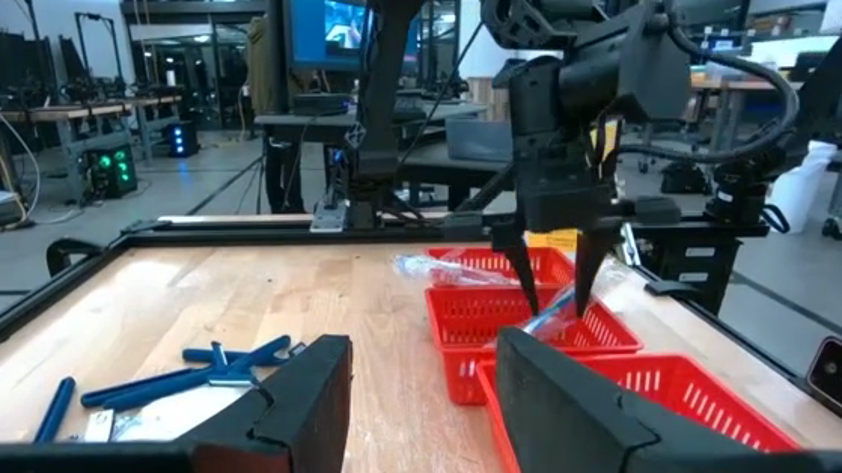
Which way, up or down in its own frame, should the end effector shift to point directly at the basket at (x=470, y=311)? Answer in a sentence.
In the tool frame, pointing straight at the basket at (x=470, y=311) requires the gripper to move down.
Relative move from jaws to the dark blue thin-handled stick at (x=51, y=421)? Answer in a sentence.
Move 0.250 m left, 0.179 m down and 0.197 m forward.
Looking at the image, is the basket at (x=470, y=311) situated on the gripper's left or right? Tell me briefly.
Right, that's it.
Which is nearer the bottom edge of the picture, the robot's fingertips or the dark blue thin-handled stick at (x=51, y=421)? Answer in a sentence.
The dark blue thin-handled stick at (x=51, y=421) is closer to the bottom edge than the robot's fingertips.
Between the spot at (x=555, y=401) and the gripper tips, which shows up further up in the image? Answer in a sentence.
The gripper tips are further up in the image.
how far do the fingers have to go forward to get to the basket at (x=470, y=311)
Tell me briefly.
About 0.318 m.
